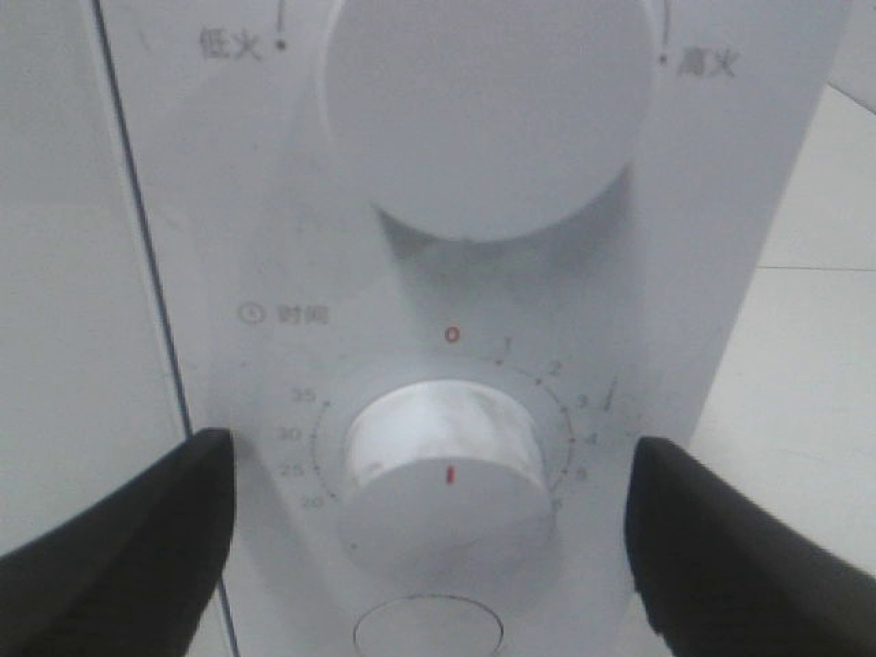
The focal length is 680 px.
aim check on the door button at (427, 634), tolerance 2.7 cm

No.

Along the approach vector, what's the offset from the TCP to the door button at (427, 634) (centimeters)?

2.1 cm.

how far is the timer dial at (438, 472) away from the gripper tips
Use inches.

0.5 in.

